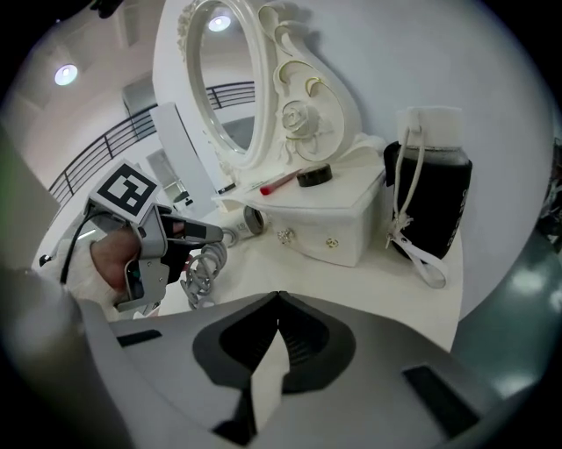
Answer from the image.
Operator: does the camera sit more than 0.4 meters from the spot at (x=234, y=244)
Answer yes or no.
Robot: no
